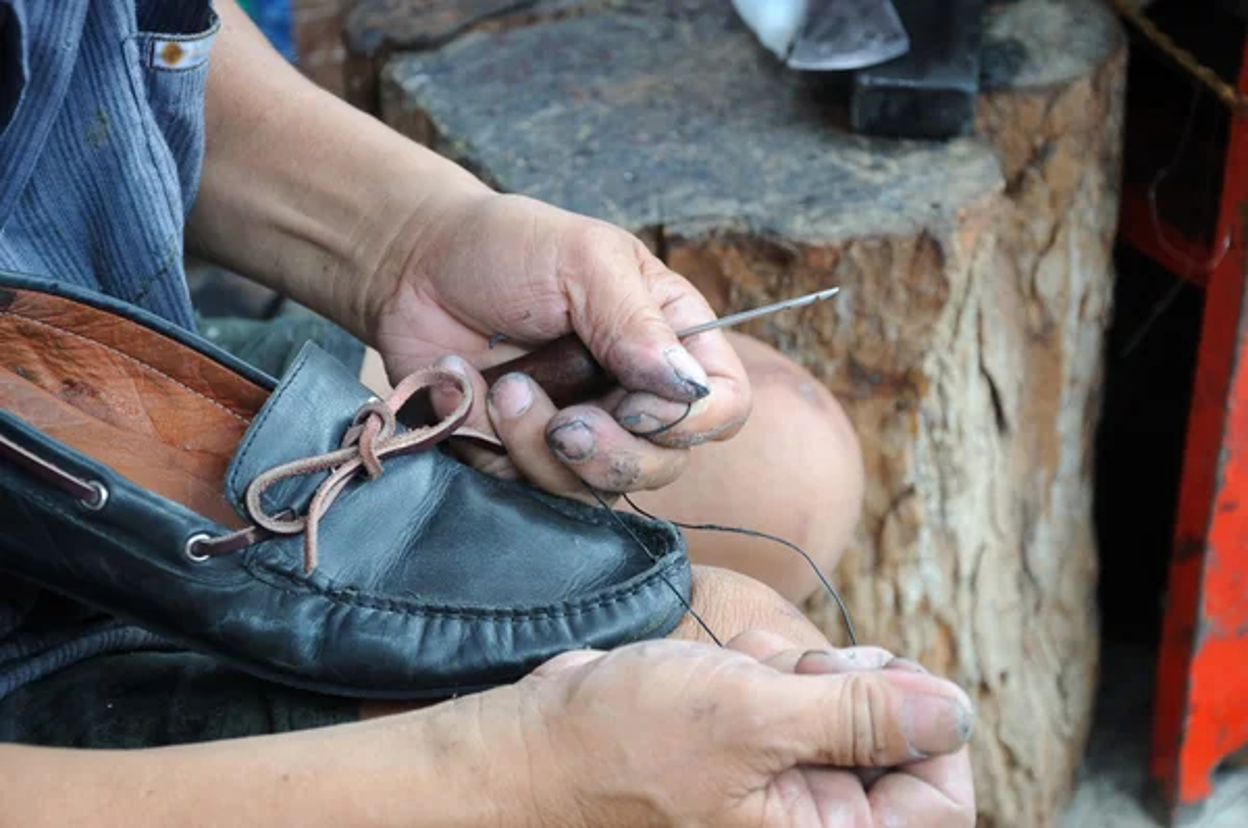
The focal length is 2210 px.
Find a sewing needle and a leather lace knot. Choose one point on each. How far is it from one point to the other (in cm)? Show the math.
Sewing needle: at (760, 313), depth ~ 72.1 cm
Leather lace knot: at (360, 454), depth ~ 68.0 cm
Gap in the image plane ~ 13.3 cm
Depth gap = 72.1 - 68.0 = 4.1 cm
Distance = sqrt(gap in the image plane**2 + depth gap**2) = sqrt(13.3**2 + 4.1**2) = 13.9 cm
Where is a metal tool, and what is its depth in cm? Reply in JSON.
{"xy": [591, 379], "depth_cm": 75.9}
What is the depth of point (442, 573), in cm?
67.9
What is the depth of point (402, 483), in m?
0.692
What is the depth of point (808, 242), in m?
0.919
